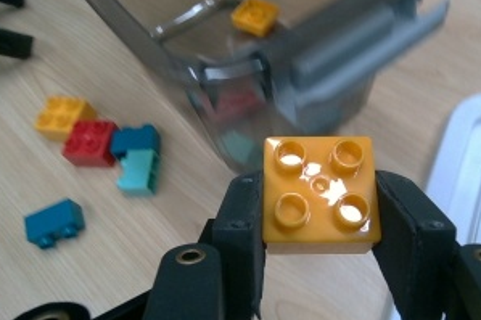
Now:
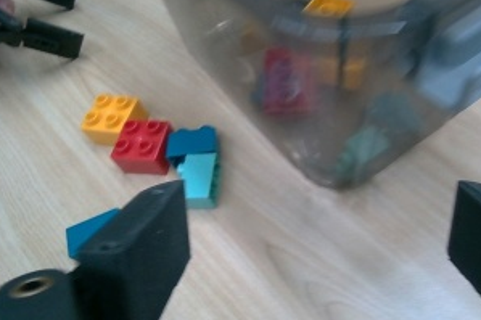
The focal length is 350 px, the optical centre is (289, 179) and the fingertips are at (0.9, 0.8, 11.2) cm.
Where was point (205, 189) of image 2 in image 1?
[143, 181]
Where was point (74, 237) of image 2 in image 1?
[32, 224]
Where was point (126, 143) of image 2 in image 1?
[75, 142]
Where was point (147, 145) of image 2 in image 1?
[93, 144]
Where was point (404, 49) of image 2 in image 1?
[255, 84]
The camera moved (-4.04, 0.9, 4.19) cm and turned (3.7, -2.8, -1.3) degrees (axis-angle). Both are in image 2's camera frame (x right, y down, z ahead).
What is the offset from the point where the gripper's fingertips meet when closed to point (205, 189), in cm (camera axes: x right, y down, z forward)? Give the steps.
Match in image 1: (143, 181)
Lens distortion: small
Without the rotation = (143, 181) rotated by (-3.7, 2.8, 1.3) degrees = (162, 200)
Disparity in x = 162 - 205 = -43 px
Pixels from centre = 162 - 289 = -127 px
Depth = (focal length × move right - pixels from centre × move ahead) / disparity = (350 × (-4.04) - (-127) × 4.19) / (-43) = (-1414 - (-532.13)) / (-43) = -881.87 / (-43) = 20.5 cm
Right of the camera = (x - centre x) × depth / focal length = (205 - 289) × 20.5 / 350 = -4.9 cm
Down from the camera = (y - centre y) × depth / focal length = (189 - 179) × 20.5 / 350 = 0.6 cm
Offset = (right, down, depth) - fingertips = (-4.9, 0.6, 20.5) - (0.9, 0.8, 11.2) = (-5.8, -0.2, 9.3) cm
Would closing now pinch that exact spot? no
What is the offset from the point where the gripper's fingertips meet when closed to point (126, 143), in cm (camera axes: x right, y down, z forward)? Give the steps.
Match in image 1: (75, 142)
Lens distortion: small
Without the rotation = (75, 142) rotated by (-3.7, 2.8, 1.3) degrees = (99, 161)
Disparity in x = 99 - 126 = -27 px
Pixels from centre = 99 - 289 = -190 px
Depth = (focal length × move right - pixels from centre × move ahead) / disparity = (350 × (-4.04) - (-190) × 4.19) / (-27) = (-1414 - (-796.1)) / (-27) = -617.9 / (-27) = 22.9 cm
Right of the camera = (x - centre x) × depth / focal length = (126 - 289) × 22.9 / 350 = -10.7 cm
Down from the camera = (y - centre y) × depth / focal length = (143 - 179) × 22.9 / 350 = -2.4 cm
Offset = (right, down, depth) - fingertips = (-10.7, -2.4, 22.9) - (0.9, 0.8, 11.2) = (-11.6, -3.2, 11.7) cm
Would closing now pinch that exact spot? no
